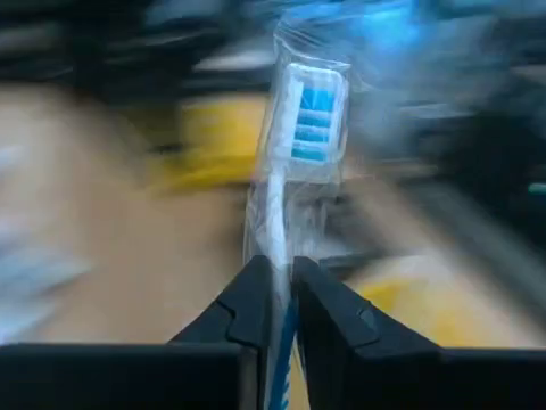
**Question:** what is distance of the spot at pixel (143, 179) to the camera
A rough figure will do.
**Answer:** It's roughly 16in from the lens.

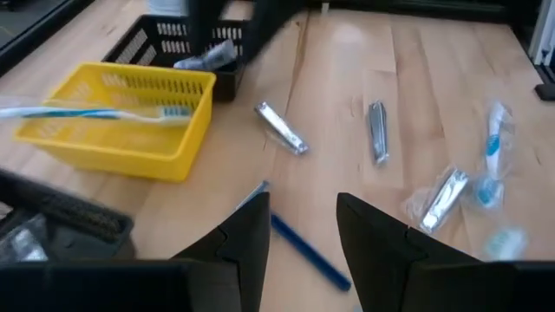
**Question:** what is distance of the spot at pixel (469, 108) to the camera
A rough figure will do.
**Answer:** It's roughly 13in from the lens.

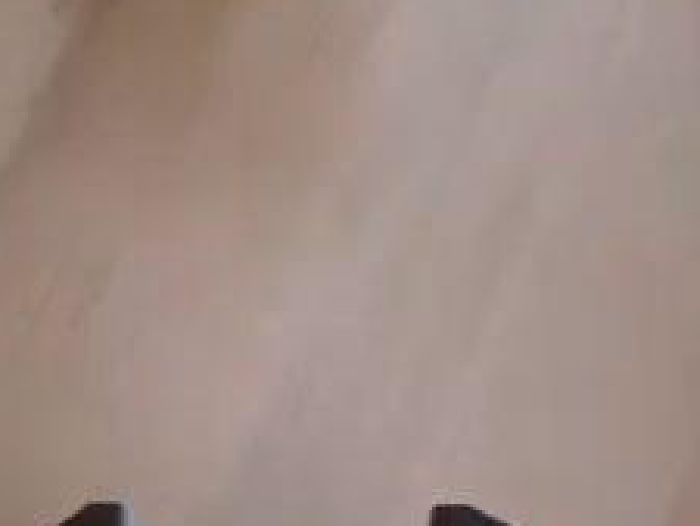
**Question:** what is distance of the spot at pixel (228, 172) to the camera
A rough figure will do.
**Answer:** It's roughly 6in from the lens.

